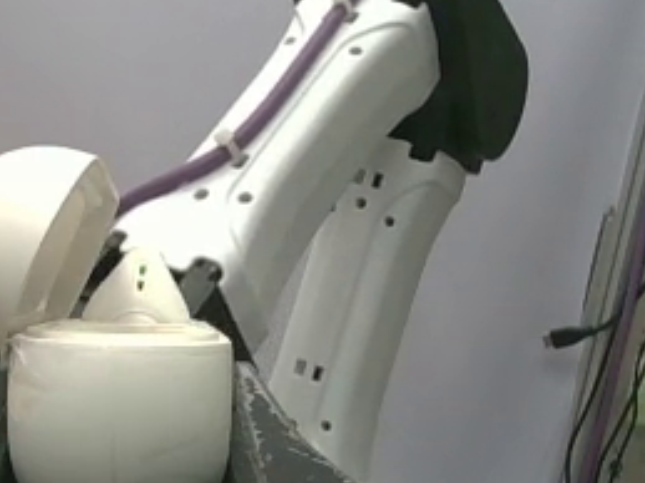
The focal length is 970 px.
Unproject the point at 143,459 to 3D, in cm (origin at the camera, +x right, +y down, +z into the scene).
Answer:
(-1.8, 2.1, 9.4)

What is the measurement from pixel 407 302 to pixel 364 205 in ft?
0.180

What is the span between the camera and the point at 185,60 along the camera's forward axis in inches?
30.35

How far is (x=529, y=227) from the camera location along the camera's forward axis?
81.2 centimetres

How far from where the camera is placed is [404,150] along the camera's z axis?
497mm

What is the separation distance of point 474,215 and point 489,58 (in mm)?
331

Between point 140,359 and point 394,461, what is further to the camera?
point 394,461

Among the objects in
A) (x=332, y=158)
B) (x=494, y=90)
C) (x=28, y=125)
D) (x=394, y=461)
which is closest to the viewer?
(x=332, y=158)

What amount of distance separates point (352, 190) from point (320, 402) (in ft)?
0.353

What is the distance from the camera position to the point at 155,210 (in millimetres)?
378

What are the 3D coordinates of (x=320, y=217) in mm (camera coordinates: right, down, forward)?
(-2, -10, 417)

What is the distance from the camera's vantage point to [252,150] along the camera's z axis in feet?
1.306

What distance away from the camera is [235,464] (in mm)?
107

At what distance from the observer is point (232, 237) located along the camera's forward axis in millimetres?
365

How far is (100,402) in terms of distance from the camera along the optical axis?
0.093 meters

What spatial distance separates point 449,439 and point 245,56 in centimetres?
36.0

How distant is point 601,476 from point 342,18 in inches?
20.38

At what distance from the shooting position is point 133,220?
0.375m

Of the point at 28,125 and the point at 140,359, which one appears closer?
the point at 140,359

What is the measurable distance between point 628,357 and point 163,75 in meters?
0.428

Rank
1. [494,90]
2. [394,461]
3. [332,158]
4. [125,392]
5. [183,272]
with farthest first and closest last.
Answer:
[394,461], [494,90], [332,158], [183,272], [125,392]

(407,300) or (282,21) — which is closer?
(407,300)

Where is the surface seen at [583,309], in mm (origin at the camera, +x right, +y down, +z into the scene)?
(207, 55, 816)
